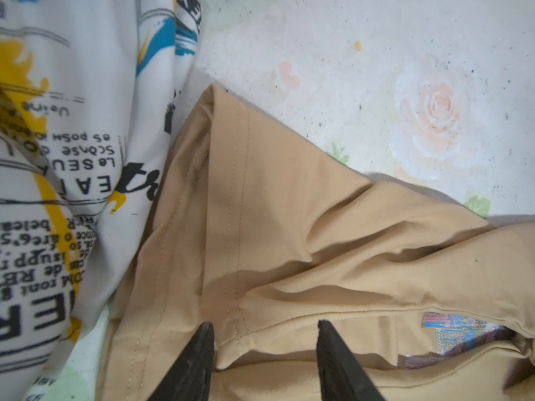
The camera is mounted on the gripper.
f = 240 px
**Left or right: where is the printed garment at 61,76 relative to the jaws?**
Left.

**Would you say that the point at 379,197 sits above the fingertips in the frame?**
Yes.

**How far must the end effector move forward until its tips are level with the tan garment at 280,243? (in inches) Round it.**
2 in.

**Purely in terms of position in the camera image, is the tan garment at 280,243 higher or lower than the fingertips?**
Higher.

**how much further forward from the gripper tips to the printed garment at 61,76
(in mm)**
32 mm.

